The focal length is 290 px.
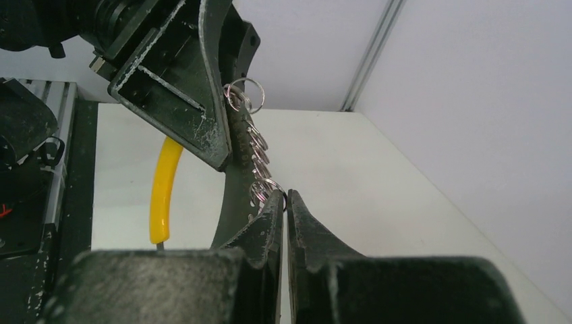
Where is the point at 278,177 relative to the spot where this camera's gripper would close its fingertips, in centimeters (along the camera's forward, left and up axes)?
(41.6, 1.7, -1.2)

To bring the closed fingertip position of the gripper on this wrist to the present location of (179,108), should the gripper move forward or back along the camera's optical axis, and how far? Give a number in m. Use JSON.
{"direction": "forward", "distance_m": 0.021}

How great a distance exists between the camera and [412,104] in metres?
0.728

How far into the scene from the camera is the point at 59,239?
363mm

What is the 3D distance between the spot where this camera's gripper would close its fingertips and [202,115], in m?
0.066

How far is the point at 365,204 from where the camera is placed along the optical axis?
1.890 ft

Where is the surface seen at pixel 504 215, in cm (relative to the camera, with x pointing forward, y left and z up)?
(55.8, -41.9, -10.4)

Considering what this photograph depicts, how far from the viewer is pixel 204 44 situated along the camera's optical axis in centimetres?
16.3

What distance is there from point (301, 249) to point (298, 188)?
0.480 meters

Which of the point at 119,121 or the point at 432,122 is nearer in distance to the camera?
the point at 119,121

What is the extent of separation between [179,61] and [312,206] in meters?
0.396

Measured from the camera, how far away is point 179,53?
0.178 metres

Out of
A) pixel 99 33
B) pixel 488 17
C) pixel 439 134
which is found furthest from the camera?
pixel 439 134

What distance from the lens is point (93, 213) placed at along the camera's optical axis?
15.61 inches

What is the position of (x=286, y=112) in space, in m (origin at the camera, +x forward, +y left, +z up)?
(0.770, 0.006, 0.132)

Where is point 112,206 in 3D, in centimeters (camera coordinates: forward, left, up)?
(41.3, 25.2, -6.3)

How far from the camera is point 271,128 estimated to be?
692 millimetres

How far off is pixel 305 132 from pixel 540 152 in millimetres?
461

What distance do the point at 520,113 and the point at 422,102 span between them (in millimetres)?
208

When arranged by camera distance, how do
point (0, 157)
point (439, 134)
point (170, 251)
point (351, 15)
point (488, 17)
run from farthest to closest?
point (351, 15), point (439, 134), point (488, 17), point (0, 157), point (170, 251)

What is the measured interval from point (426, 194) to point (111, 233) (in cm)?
61.5

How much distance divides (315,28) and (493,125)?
460mm

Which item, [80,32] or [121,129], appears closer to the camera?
[80,32]

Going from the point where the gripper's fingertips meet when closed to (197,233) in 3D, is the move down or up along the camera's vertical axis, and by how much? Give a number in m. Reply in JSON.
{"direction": "down", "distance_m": 0.086}

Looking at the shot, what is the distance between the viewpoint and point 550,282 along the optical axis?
0.501 meters

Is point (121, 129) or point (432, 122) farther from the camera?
point (432, 122)

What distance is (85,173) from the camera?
451mm
